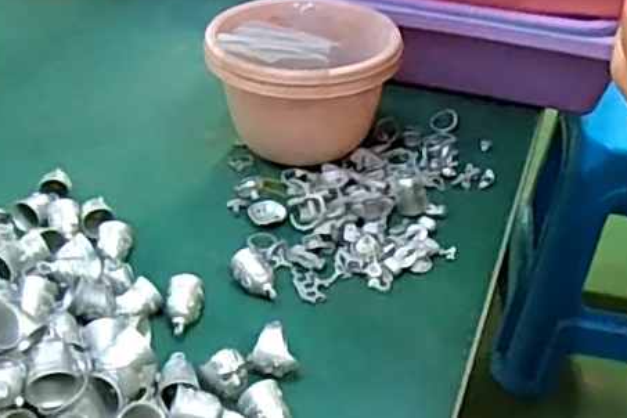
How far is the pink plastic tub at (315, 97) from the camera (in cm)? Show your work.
Edge pixels: (203, 53), (402, 53)
Actual size: about 15.8 cm
Apparent size = 402 - 203 = 199 px
Focal length: about 790 px
Distance from the camera = focal length * actual size / apparent size = 790 * 15.8 / 199 = 62.7 cm
